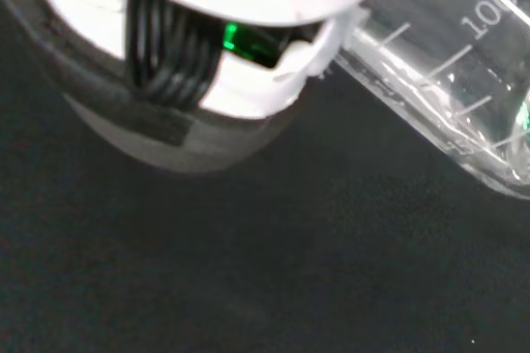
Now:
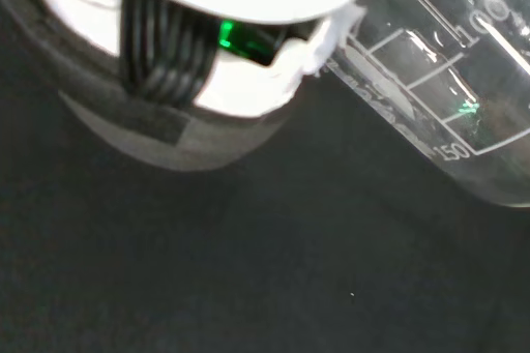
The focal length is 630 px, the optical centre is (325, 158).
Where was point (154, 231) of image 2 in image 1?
[228, 289]
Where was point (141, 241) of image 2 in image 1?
[215, 302]
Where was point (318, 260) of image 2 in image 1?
[420, 305]
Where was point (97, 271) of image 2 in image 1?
[174, 338]
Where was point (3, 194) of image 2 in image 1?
[74, 267]
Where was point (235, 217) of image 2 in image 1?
[314, 266]
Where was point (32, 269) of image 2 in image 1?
[108, 341]
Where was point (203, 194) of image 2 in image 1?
[274, 244]
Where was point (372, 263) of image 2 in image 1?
[489, 303]
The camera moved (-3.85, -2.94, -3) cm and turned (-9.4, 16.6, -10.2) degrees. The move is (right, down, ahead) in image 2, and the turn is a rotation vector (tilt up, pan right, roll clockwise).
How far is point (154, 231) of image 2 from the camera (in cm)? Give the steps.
In image 1: (228, 289)
Lens distortion: small
Without the rotation = (228, 289) rotated by (9.4, -16.6, 10.2) degrees = (16, 153)
Disparity in x = 16 - 154 = -138 px
Pixels from centre = 16 - 325 = -309 px
Depth = (focal length * move right - pixels from centre * move ahead) / disparity = (630 * (-3.85) - (-309) * (-3)) / (-138) = (-2425.5 - 927) / (-138) = -3352.5 / (-138) = 24.3 cm
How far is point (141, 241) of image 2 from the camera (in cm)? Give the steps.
In image 1: (215, 302)
Lens distortion: small
Without the rotation = (215, 302) rotated by (9.4, -16.6, 10.2) degrees = (-1, 165)
Disparity in x = -1 - 141 = -142 px
Pixels from centre = -1 - 325 = -326 px
Depth = (focal length * move right - pixels from centre * move ahead) / disparity = (630 * (-3.85) - (-326) * (-3)) / (-142) = (-2425.5 - 978) / (-142) = -3403.5 / (-142) = 24.0 cm
